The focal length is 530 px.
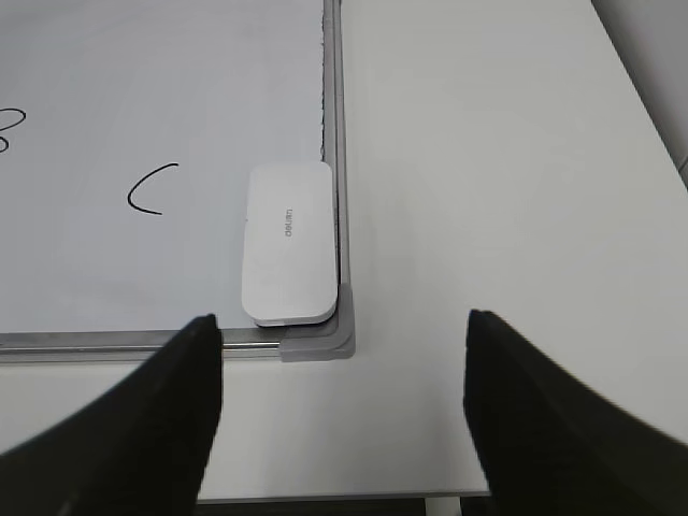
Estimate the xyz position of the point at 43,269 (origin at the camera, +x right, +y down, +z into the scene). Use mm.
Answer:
(-223, 23, 392)

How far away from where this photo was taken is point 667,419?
33.3 centimetres

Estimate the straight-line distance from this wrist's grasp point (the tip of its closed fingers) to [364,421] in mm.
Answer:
233

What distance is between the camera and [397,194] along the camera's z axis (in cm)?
44.5

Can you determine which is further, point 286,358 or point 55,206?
point 55,206

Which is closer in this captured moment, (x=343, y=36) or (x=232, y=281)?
(x=232, y=281)

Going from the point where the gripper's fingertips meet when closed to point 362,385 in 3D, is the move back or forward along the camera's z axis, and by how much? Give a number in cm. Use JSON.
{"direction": "forward", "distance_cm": 22.8}

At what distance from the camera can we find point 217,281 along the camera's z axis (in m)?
0.386

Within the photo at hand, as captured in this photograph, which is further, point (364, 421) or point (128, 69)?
point (128, 69)

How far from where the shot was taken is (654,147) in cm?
47.8

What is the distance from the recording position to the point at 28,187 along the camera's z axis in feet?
1.442

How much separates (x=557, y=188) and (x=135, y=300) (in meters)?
0.347

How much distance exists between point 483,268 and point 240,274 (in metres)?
0.183

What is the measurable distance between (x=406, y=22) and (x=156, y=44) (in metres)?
0.272

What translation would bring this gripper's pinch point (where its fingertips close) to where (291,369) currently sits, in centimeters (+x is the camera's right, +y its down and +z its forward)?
(-3.6, 6.3, 23.4)

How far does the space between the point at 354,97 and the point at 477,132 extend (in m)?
0.124

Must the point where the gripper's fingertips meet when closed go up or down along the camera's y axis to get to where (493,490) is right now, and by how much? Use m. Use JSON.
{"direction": "down", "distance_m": 0.023}

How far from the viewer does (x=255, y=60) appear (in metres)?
0.539

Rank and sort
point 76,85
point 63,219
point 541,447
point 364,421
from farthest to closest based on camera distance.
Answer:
point 76,85, point 63,219, point 364,421, point 541,447

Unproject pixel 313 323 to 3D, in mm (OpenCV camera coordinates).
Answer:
(-22, 55, 342)

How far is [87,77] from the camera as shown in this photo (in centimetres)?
52.2

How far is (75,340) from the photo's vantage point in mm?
357

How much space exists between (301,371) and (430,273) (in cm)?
12.2

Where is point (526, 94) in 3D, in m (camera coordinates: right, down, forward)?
(0.177, -0.142, 0.522)

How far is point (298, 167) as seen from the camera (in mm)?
429

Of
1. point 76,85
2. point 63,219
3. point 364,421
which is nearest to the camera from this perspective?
point 364,421

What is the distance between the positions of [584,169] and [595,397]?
0.423 m
